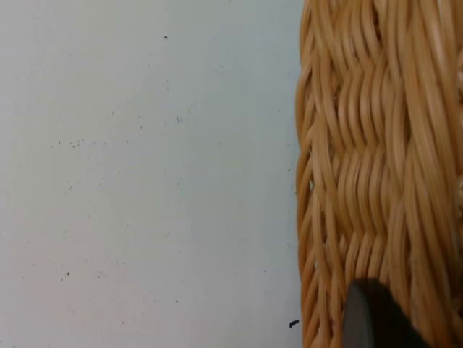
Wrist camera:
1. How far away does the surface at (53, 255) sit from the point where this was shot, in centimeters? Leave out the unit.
21.0
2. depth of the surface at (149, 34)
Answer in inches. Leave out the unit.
9.5
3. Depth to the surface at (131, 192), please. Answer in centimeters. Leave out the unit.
23.3
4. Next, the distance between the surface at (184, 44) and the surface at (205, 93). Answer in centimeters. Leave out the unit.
2.9
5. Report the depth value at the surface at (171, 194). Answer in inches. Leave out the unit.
9.7
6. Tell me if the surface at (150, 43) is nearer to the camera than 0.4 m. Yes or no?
Yes.
